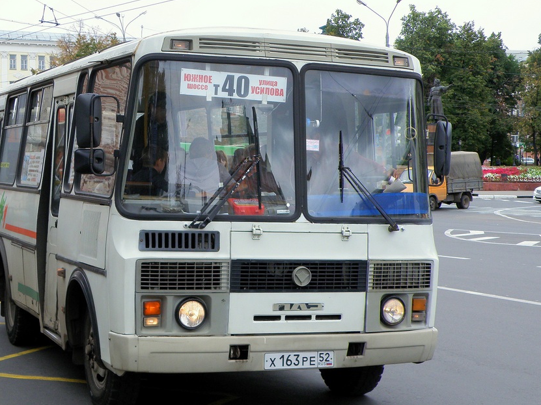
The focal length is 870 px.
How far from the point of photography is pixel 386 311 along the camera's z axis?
5.86m

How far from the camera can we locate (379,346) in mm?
5812

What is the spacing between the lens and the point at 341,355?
573cm

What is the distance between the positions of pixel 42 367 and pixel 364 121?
3.86 m

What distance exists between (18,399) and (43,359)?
1.55 metres

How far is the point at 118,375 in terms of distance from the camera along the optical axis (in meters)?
5.77

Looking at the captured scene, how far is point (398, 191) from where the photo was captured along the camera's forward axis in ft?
19.9

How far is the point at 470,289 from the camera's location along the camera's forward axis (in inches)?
521

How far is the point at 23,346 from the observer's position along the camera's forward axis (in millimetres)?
8807

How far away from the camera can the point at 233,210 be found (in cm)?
559

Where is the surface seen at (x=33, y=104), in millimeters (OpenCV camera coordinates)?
(-2275, -944, 8302)

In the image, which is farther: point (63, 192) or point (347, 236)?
point (63, 192)

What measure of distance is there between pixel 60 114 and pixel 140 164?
2049 mm

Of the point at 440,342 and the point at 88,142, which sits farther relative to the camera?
the point at 440,342

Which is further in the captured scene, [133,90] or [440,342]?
[440,342]

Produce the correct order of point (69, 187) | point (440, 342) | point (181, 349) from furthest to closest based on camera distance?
1. point (440, 342)
2. point (69, 187)
3. point (181, 349)

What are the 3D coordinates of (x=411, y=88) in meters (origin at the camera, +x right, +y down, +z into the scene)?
(1.02, -0.82, 6.25)

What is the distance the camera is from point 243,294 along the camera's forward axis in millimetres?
5551

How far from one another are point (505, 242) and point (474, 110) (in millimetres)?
55911

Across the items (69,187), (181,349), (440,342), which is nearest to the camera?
(181,349)

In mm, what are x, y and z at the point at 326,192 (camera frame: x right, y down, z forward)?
(375, -65, 5813)

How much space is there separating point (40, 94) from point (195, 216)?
3.32m

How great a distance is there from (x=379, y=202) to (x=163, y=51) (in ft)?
5.82
